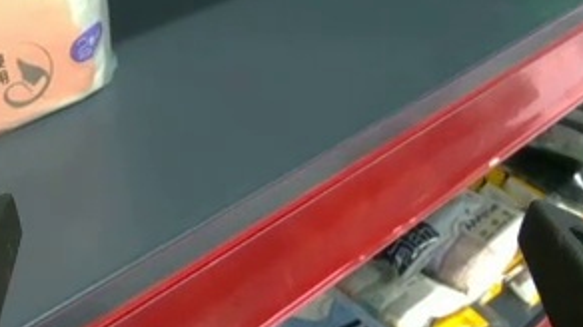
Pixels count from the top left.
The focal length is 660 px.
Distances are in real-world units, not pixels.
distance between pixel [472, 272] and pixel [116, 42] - 511 millimetres
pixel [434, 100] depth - 301 millimetres
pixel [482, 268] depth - 727 millimetres
